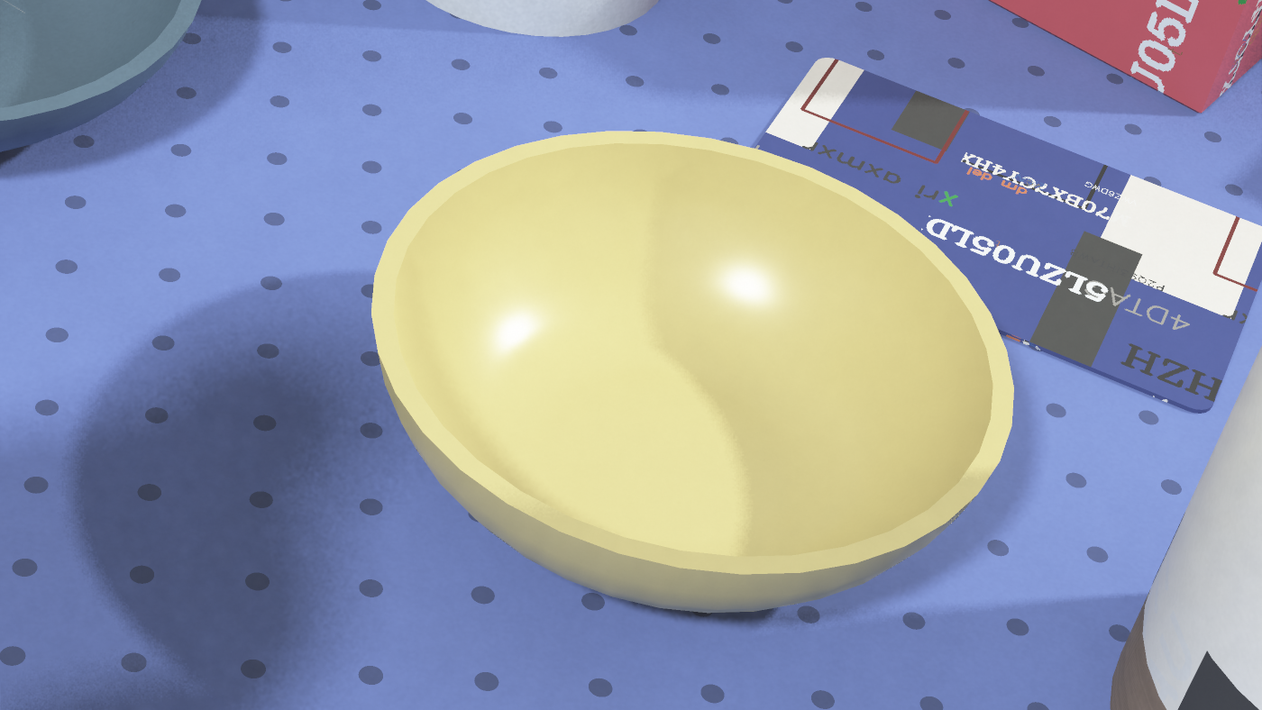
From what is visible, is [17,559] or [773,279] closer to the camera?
[17,559]

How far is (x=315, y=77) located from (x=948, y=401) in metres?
0.127

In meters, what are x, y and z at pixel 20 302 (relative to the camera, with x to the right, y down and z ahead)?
(-0.089, -0.008, 0.365)

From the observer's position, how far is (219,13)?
42.6 cm

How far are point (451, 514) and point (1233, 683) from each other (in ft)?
0.356

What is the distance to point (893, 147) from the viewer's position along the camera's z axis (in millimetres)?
430

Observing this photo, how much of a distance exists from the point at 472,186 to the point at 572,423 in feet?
0.122

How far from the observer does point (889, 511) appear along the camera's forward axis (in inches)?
13.73

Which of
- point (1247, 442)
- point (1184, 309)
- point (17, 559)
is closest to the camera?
point (1247, 442)

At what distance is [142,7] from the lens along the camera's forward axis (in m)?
0.406

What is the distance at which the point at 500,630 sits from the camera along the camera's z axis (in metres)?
0.335

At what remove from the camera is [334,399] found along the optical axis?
36.2 centimetres

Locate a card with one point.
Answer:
[1041, 232]

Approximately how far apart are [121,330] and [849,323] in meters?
0.107

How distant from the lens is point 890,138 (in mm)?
432

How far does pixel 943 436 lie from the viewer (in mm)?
353

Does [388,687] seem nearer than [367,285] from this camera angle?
Yes

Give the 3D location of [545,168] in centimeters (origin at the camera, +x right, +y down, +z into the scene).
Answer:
(-1.3, -2.7, 36.8)
